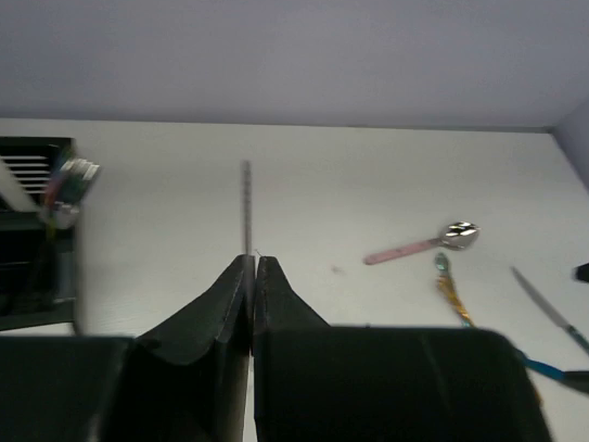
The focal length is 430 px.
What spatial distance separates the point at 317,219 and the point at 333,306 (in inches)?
5.17

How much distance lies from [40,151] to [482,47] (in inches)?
25.07

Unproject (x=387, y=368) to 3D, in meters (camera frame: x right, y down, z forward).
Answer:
(0.007, 0.011, 0.033)

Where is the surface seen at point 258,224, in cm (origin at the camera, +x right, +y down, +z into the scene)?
(-5.0, 0.4, 59.0)

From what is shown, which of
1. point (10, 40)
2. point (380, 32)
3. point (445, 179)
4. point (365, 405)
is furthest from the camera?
point (445, 179)

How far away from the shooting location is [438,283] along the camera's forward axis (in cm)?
64.1

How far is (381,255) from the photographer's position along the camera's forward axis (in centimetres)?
63.2

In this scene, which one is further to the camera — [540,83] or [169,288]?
[540,83]

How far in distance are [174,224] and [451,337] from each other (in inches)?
21.26

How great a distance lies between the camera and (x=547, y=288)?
71.0cm

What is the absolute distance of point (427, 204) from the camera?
2.350 feet

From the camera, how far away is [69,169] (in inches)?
13.58

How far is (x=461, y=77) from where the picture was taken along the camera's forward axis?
725 millimetres

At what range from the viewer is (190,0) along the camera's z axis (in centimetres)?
46.6

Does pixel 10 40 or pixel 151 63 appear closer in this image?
pixel 10 40

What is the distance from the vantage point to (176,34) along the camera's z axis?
0.499 meters

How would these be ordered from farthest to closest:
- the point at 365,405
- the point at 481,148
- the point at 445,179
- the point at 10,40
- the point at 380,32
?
the point at 481,148
the point at 445,179
the point at 380,32
the point at 10,40
the point at 365,405

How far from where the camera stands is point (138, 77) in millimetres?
541

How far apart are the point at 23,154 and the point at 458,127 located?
29.99 inches

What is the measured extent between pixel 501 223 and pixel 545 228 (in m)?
0.097

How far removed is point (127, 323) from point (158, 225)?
13.1 centimetres

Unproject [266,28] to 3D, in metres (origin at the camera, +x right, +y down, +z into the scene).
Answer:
(-0.036, -0.241, 0.527)

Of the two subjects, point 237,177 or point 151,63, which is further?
point 237,177
